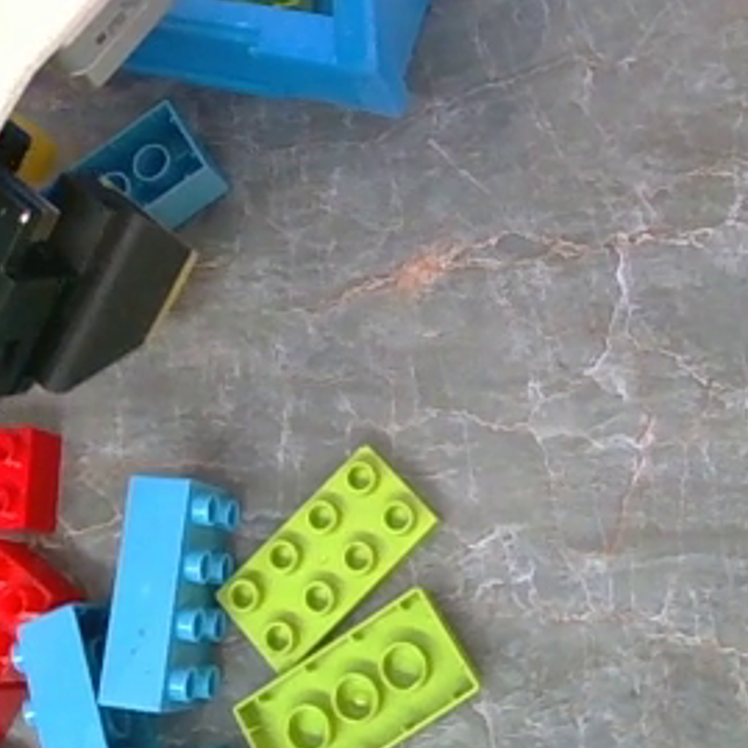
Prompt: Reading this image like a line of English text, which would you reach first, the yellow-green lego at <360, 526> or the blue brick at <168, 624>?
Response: the blue brick

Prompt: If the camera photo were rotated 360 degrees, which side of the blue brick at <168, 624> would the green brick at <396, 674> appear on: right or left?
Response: right

